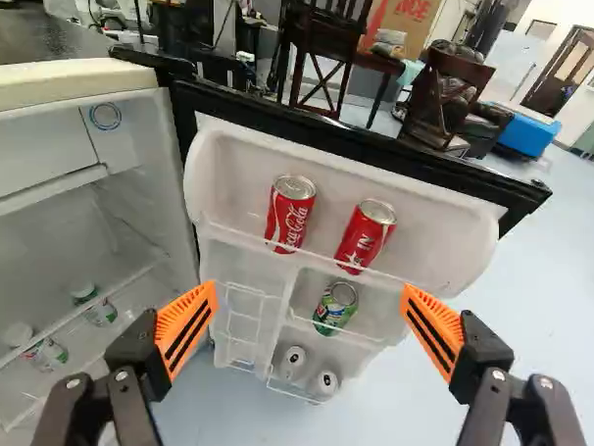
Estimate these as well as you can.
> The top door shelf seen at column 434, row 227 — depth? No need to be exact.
32 cm
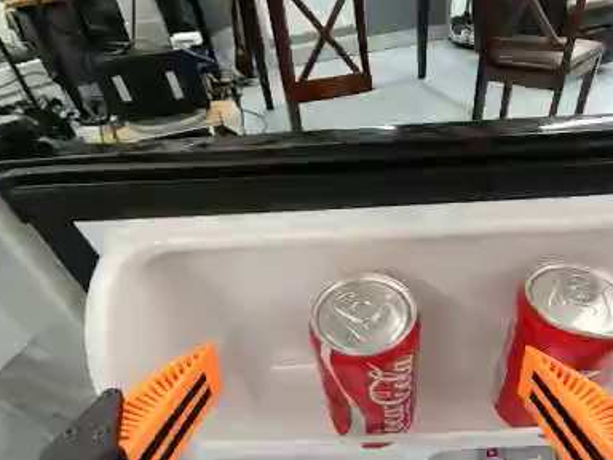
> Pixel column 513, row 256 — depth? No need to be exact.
20 cm
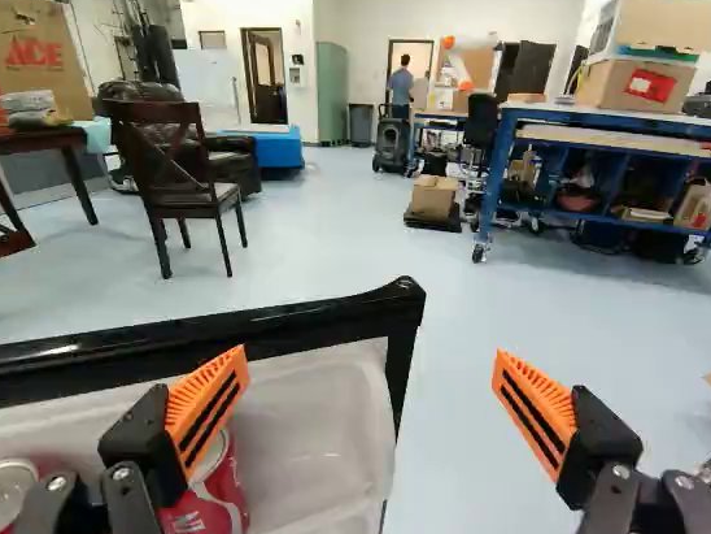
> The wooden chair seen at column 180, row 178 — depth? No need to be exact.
177 cm
